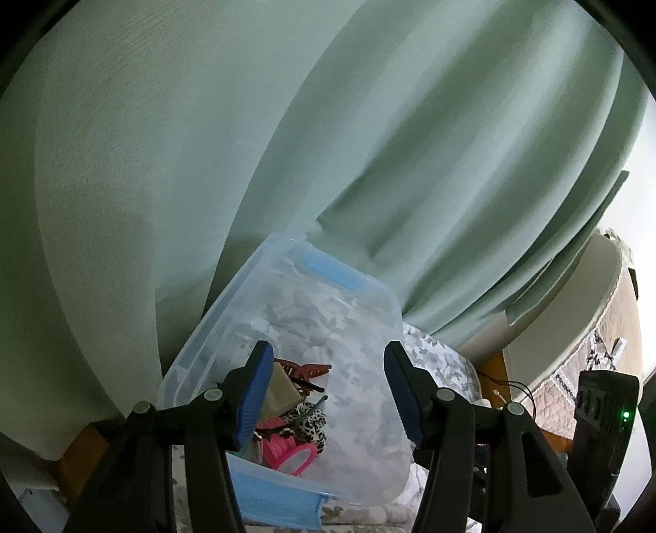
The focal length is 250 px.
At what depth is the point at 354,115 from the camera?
31.3cm

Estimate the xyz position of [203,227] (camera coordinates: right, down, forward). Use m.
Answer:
(-0.143, -0.064, 0.266)

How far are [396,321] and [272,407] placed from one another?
192 millimetres

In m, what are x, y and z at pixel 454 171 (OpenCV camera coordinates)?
(0.222, -0.191, 0.366)

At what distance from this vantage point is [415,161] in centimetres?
38.0

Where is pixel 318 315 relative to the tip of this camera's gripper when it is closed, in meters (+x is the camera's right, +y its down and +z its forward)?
(-0.016, 0.035, 0.379)

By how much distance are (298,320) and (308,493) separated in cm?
34.7

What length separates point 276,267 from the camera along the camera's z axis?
0.366 meters

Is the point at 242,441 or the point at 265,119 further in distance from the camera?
the point at 265,119

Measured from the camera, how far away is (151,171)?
0.138 metres

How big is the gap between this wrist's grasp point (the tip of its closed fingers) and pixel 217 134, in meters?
0.195

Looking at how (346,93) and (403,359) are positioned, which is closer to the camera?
(403,359)

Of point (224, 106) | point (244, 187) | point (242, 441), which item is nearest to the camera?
point (242, 441)

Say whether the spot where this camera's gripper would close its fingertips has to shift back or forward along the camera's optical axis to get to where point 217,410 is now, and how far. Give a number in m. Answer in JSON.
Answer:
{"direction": "back", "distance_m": 0.061}

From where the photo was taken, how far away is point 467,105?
0.292 metres

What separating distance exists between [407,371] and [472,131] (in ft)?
1.374

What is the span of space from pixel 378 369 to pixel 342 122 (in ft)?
1.456

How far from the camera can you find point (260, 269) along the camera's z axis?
12.17 inches

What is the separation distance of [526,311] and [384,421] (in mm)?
404

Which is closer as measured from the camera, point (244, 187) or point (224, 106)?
point (224, 106)

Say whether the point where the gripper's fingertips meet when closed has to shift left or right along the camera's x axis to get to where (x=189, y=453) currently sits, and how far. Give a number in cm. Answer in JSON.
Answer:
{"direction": "left", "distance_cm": 3.7}

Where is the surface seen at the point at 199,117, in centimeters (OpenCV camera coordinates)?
(-9.9, -12.9, 14.7)

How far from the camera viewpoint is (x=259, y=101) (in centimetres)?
18.4

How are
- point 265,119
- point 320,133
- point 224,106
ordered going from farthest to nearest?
1. point 320,133
2. point 265,119
3. point 224,106

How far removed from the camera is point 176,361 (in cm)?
15.5

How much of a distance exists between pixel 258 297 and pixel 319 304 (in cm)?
13.6

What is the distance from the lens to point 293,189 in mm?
395
